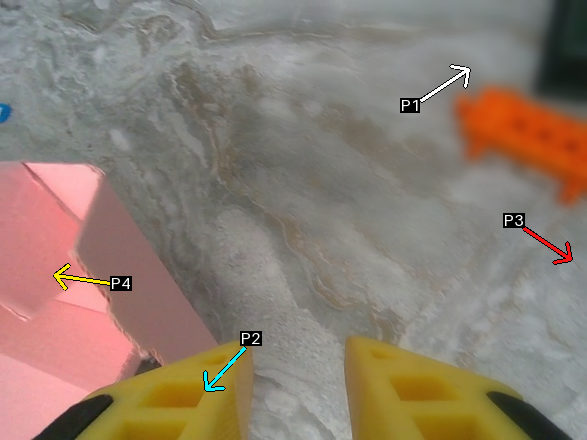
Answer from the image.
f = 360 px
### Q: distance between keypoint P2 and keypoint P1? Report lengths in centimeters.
29.1 cm.

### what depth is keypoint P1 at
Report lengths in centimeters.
27.0 cm.

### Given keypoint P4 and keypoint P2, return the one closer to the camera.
Keypoint P2.

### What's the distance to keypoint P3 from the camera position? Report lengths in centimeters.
22.4 cm.

